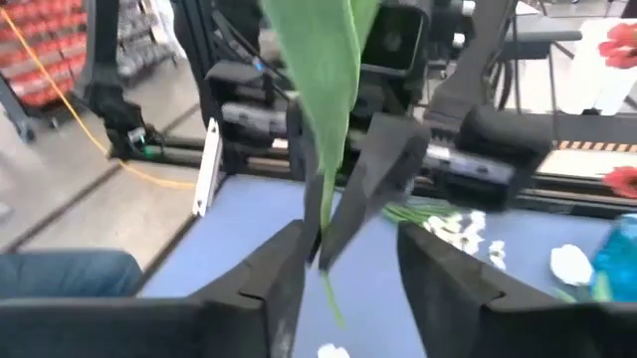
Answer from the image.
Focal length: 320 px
Should an alarm that triggers when the blue vase is right of the gripper in the camera view stay silent?
no
Someone directly behind the camera, looking where it looks, wants to face the blue vase. Should they turn left or right?
right
